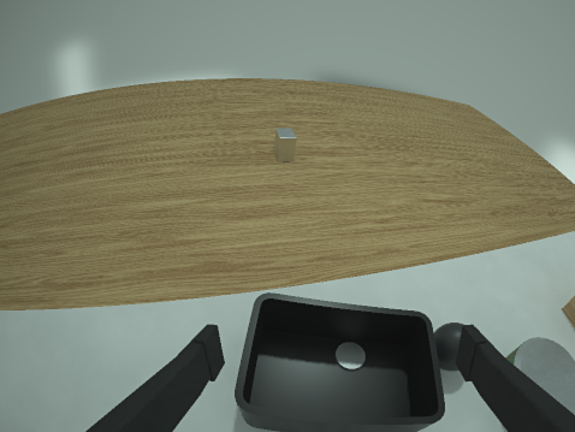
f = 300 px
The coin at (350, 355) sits 0.20 m from the camera.
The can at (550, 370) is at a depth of 0.15 m.
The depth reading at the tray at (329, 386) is 0.19 m.
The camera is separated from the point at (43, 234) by 1.50 m.
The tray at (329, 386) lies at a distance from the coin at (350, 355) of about 0.03 m.
